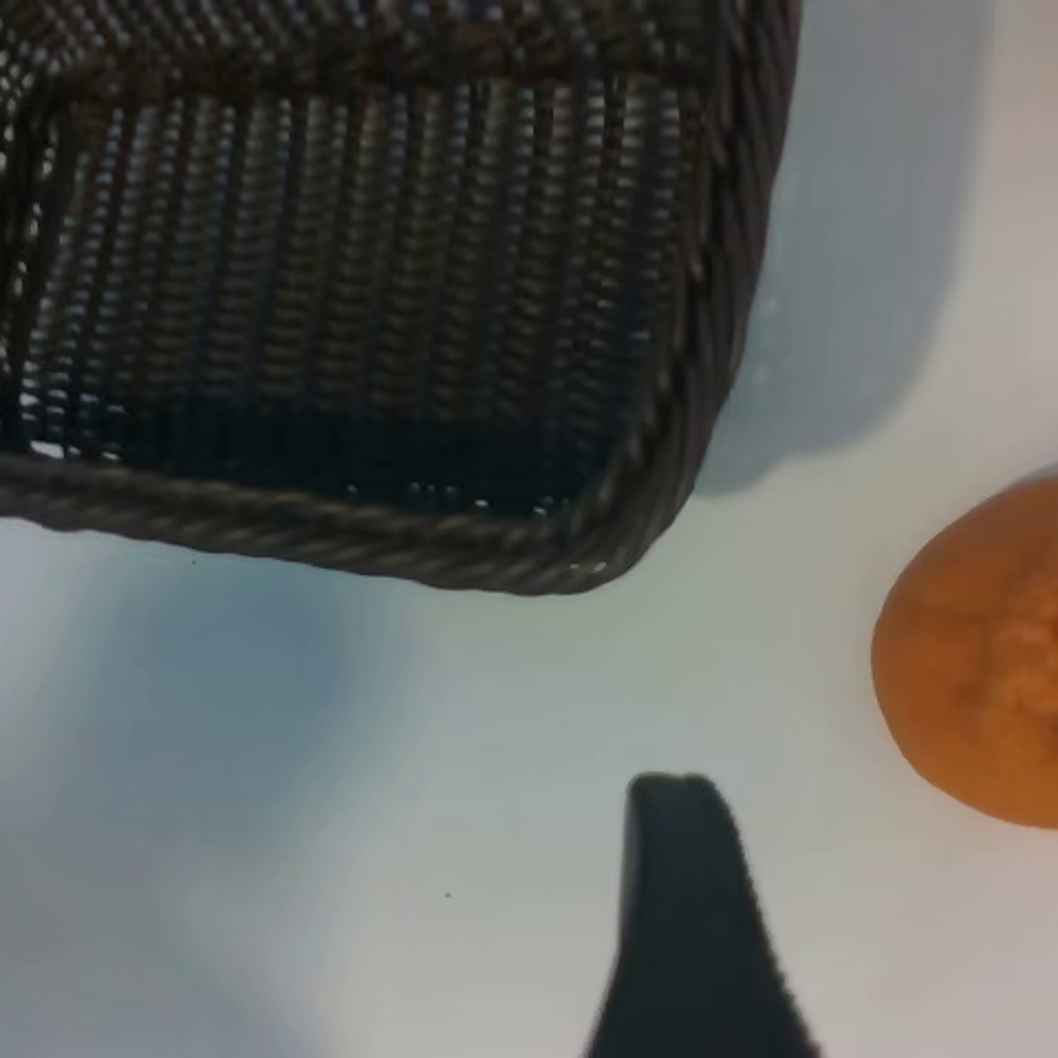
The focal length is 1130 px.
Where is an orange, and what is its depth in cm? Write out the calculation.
Position in the image: (1026, 664)
Opposite edges: (1002, 492), (1002, 818)
Apparent size = 818 - 492 = 326 px
Actual size ≈ 8.3 cm
Distance = focal length × actual size / apparent size = 1130 × 8.3 / 326 = 28.8 cm
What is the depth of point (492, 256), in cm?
37.0
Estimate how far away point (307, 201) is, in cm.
39.7
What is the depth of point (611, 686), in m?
0.369
